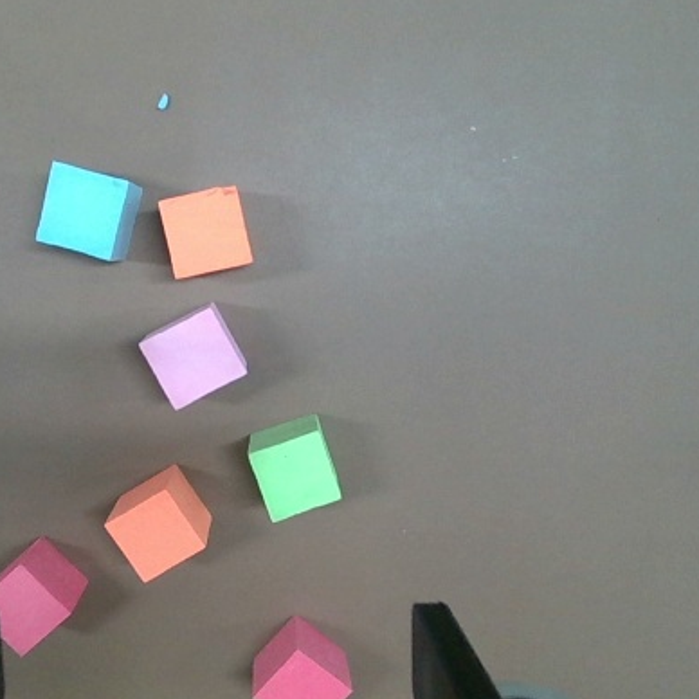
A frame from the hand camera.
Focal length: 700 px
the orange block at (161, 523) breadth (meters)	0.08
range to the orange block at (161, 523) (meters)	0.55
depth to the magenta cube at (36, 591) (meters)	0.56
